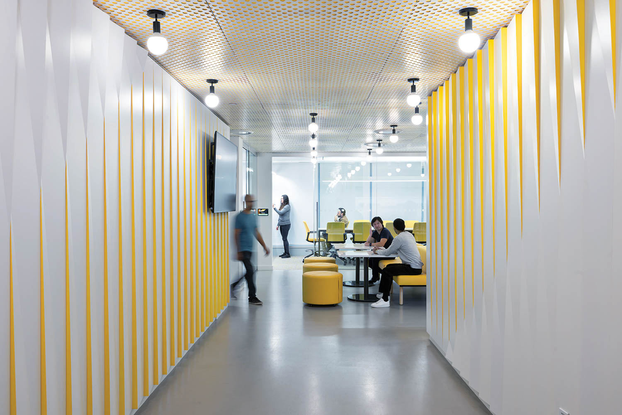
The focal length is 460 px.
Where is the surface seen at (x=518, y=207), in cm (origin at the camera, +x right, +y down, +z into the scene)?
(142, 0, 311)

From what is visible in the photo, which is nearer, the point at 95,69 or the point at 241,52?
the point at 95,69

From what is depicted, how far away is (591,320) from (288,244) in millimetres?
12335

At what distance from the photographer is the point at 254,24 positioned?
3369mm

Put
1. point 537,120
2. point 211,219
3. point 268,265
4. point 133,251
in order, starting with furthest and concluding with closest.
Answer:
point 268,265 > point 211,219 > point 133,251 > point 537,120

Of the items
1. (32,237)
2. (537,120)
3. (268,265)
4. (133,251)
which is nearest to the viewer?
(32,237)

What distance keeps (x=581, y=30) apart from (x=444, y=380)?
10.4 ft

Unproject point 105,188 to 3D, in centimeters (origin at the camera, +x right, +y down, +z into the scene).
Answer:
(-140, -13, 310)

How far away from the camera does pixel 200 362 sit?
4.78 m

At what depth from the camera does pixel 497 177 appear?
3506 mm

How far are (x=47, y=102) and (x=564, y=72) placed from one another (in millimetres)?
2808

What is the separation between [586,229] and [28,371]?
2.86m

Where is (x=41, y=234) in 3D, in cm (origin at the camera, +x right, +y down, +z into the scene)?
(-140, 14, 236)

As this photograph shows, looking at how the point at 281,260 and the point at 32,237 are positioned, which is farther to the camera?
the point at 281,260

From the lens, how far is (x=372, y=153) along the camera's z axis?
12438 mm

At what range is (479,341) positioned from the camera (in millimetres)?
3824

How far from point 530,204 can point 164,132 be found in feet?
10.7

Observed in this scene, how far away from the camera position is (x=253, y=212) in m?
7.71

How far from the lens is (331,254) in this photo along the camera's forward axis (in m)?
12.5

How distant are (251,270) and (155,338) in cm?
321

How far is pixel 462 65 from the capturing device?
4.43m

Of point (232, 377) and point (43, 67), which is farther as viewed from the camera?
point (232, 377)

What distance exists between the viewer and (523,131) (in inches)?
120
